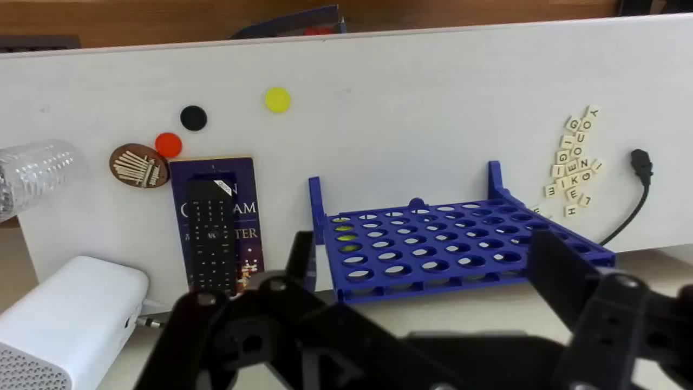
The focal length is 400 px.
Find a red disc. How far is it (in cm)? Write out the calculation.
Position in the image: (168, 144)
Edges: (154, 145), (182, 145)
Size in the image = 182 - 154 = 28 px
Real size ≈ 3.4 cm
Distance from the camera = focal length × real size / size in the image = 400 × 3.4 / 28 = 48.6 cm
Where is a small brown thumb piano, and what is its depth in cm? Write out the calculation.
Position in the image: (138, 166)
Edges: (135, 187), (144, 145)
Size in the image = √((144 - 135)² + (187 - 145)²) = 43 px
Real size ≈ 5.5 cm
Distance from the camera = focal length × real size / size in the image = 400 × 5.5 / 43 = 51.2 cm
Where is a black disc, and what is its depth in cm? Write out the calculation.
Position in the image: (193, 118)
Edges: (180, 118), (207, 118)
Size in the image = 207 - 180 = 27 px
Real size ≈ 3.4 cm
Distance from the camera = focal length × real size / size in the image = 400 × 3.4 / 27 = 50.4 cm
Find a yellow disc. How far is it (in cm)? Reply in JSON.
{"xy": [277, 99], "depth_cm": 52.3}
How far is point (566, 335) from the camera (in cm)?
57.2
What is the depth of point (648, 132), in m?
0.614
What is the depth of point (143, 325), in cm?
55.0
